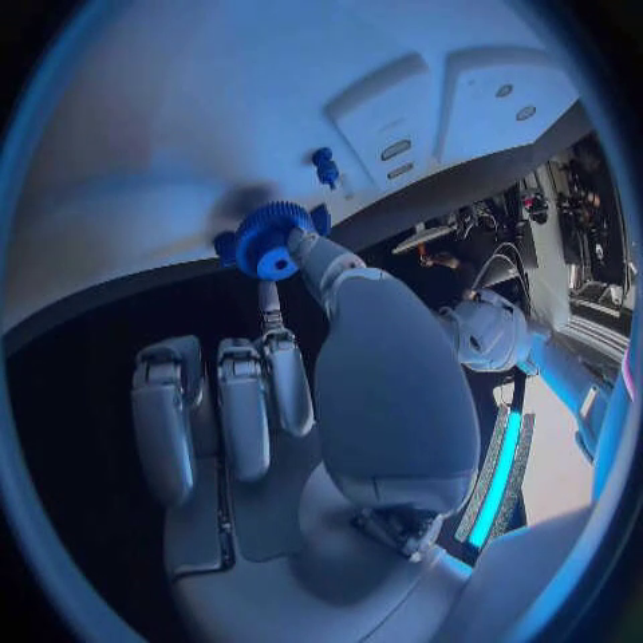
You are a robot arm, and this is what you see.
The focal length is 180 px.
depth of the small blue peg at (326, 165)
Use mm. I'd estimate 97 millimeters.
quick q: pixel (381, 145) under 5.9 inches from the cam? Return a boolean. True
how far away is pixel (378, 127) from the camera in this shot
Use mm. It's 76 millimeters away.
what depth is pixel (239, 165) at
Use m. The depth is 0.080 meters.
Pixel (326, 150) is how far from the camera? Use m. The camera is 0.094 meters from pixel (326, 150).
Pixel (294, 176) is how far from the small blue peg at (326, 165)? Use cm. That's roughly 2.6 centimeters.
